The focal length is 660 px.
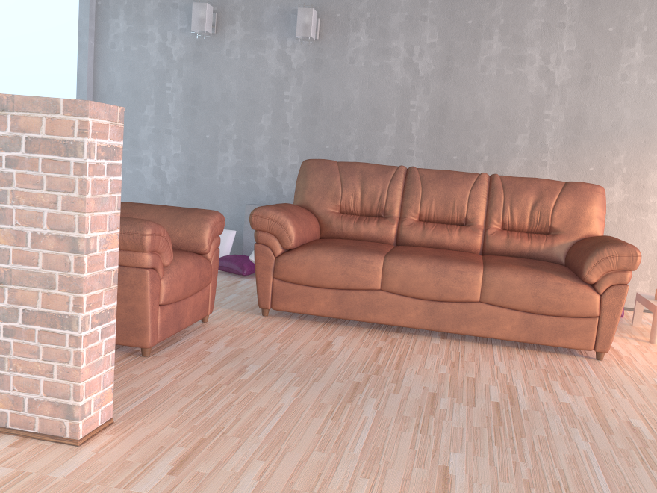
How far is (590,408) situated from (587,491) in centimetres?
83

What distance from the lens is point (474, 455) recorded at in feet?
7.32

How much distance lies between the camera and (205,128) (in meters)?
5.72

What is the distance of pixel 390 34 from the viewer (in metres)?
5.31

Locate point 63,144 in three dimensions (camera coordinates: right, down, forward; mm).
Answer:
(-780, -299, 1979)

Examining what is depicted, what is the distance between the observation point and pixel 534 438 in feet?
7.94

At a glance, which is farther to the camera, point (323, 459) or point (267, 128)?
point (267, 128)

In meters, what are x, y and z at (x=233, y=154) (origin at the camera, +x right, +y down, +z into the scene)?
(-0.81, -0.79, 5.69)

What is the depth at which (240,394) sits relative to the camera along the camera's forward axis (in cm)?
264

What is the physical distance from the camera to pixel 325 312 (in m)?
3.85

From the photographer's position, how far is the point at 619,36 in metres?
4.96

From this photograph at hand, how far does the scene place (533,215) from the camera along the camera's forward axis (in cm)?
423

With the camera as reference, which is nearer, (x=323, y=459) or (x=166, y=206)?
(x=323, y=459)

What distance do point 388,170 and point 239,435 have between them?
104 inches

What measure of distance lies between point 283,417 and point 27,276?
1.00 meters

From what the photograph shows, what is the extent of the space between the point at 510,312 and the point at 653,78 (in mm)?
2532

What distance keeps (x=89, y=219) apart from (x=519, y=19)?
13.6 ft

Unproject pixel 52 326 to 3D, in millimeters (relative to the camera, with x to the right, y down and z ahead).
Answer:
(-845, 247, 2053)

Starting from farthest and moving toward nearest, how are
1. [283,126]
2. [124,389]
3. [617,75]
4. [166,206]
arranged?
[283,126] → [617,75] → [166,206] → [124,389]

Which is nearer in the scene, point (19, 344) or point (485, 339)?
point (19, 344)

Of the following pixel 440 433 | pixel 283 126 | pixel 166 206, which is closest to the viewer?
pixel 440 433

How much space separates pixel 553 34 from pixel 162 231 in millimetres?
3587

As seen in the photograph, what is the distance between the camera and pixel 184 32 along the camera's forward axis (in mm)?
5668
